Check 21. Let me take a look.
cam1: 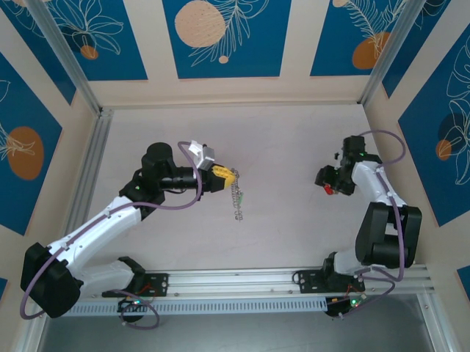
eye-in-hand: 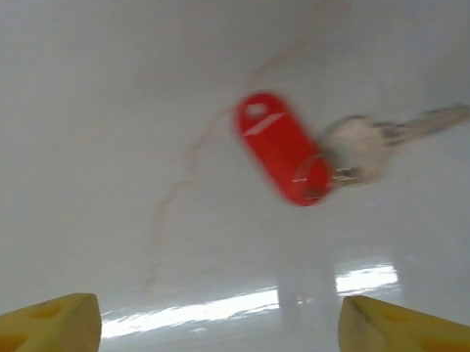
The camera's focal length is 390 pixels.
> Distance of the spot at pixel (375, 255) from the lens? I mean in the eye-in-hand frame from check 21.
16 centimeters.
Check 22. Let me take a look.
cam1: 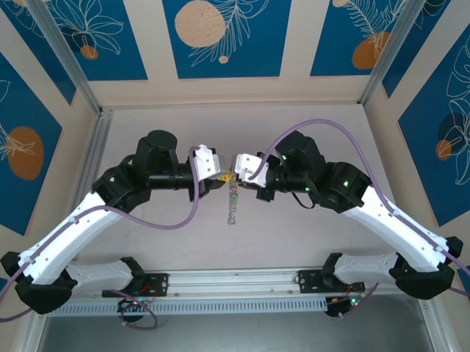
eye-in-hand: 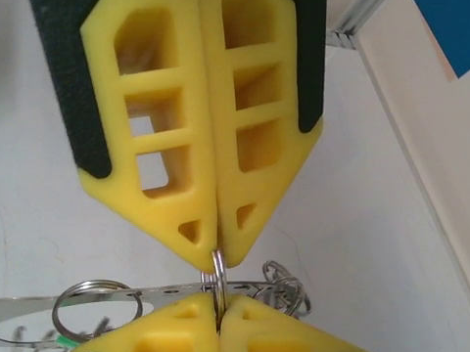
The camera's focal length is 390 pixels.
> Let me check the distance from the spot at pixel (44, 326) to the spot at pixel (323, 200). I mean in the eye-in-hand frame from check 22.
41 centimeters.
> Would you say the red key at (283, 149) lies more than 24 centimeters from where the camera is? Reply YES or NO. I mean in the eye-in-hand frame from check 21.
NO.
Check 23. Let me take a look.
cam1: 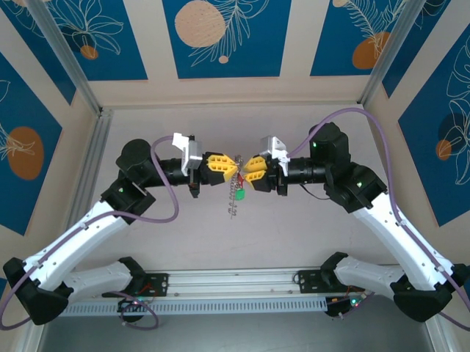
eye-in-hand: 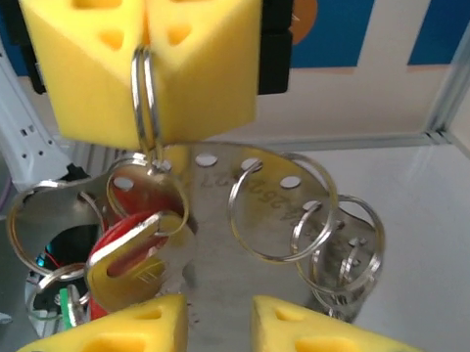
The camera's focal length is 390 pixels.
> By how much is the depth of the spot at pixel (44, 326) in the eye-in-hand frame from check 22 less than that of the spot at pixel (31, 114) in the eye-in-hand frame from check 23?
6 centimeters.
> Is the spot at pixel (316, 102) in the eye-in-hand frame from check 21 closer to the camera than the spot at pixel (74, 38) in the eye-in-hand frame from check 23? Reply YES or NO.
NO.
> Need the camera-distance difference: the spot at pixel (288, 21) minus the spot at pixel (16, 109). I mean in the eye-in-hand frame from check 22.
-39 centimeters.
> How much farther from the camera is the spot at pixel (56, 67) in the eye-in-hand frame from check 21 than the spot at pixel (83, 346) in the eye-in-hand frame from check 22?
9 centimeters.
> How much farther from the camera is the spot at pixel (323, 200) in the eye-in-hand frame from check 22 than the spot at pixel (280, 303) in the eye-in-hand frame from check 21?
43 centimeters.
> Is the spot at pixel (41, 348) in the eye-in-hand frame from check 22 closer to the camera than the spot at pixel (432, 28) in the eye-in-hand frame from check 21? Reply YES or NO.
NO.
